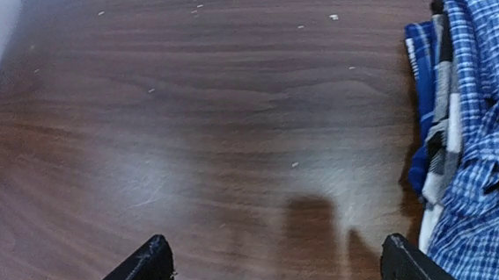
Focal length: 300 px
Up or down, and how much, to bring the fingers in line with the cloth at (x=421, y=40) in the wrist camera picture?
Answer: Up by 0.043m.
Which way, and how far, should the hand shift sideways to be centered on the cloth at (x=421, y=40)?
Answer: Right by 0.114m.
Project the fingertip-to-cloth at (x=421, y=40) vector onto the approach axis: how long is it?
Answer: ~0.148m.
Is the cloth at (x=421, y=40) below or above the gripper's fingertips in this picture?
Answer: Above.
